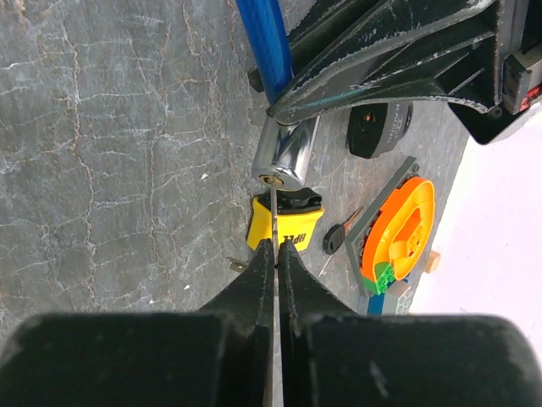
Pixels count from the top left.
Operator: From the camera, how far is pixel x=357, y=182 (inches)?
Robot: 13.4 in
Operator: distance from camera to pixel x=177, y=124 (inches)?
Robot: 7.2 in
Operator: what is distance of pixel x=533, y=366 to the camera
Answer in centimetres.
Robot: 3.2 cm
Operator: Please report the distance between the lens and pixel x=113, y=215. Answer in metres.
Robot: 0.176 m
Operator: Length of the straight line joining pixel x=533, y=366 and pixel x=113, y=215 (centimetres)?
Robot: 17.5 cm
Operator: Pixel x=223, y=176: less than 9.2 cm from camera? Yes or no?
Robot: No
